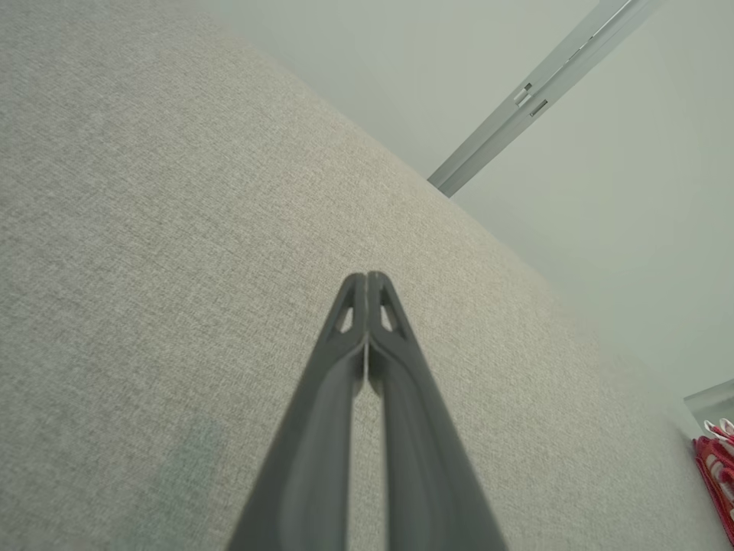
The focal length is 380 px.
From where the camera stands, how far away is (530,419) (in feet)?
0.898

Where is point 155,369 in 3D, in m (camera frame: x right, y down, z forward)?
(-0.085, 0.038, 0.148)

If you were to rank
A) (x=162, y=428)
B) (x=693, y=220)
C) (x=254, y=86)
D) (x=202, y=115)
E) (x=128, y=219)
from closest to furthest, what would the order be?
1. (x=162, y=428)
2. (x=128, y=219)
3. (x=202, y=115)
4. (x=254, y=86)
5. (x=693, y=220)

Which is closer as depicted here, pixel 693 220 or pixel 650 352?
pixel 693 220

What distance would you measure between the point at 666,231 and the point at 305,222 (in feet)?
2.836

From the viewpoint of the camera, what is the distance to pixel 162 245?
17.6 cm

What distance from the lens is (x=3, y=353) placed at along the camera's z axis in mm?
122

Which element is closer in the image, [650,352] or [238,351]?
[238,351]

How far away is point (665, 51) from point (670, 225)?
35.4 cm

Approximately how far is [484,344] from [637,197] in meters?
0.680

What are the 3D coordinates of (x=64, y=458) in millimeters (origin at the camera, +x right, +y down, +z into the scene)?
(-101, 62, 120)

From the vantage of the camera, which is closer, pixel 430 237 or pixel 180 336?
pixel 180 336

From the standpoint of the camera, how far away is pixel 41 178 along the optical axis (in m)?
0.157

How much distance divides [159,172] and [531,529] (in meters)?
0.294

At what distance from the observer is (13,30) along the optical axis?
19.4 cm

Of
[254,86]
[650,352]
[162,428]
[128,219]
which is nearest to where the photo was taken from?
[162,428]

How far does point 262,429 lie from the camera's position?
161 millimetres

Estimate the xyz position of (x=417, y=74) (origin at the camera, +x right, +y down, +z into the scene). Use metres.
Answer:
(0.091, -0.359, 0.651)

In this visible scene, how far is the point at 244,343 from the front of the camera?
175mm

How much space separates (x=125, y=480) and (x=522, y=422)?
240 millimetres

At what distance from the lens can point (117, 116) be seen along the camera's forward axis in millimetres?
201

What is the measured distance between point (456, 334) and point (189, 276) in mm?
185

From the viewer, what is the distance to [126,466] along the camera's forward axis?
0.424 feet
